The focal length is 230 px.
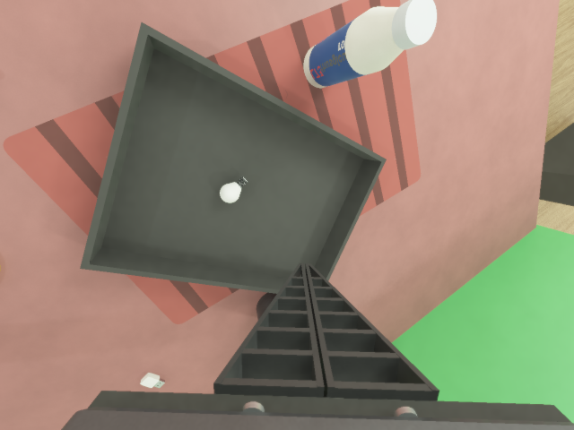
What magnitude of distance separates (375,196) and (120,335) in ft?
1.445

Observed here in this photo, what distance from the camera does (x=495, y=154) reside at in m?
0.491

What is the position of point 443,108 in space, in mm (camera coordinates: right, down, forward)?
(267, -181, 400)

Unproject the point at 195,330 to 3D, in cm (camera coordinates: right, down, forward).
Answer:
(-14.3, 17.9, 36.4)

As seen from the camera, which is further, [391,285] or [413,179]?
[391,285]

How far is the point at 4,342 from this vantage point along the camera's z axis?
27.4 cm

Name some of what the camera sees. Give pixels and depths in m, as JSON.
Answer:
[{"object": "plug", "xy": [152, 381], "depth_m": 0.357}, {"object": "tray", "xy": [206, 149], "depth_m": 0.283}, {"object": "bottle", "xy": [369, 42], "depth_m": 0.196}, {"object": "bulb", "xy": [232, 190], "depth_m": 0.288}]

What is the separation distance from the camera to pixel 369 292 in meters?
0.489

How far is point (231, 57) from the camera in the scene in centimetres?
26.4

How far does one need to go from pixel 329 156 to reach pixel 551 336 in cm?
58.5

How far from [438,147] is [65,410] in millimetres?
715

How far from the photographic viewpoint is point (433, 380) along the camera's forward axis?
49.2 cm

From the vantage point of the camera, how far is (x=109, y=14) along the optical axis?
218mm

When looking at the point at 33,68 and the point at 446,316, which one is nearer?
the point at 33,68

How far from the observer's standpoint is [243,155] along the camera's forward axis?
0.987 ft

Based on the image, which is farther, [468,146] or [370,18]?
[468,146]

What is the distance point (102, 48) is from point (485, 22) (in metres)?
0.536

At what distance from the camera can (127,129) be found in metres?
0.230
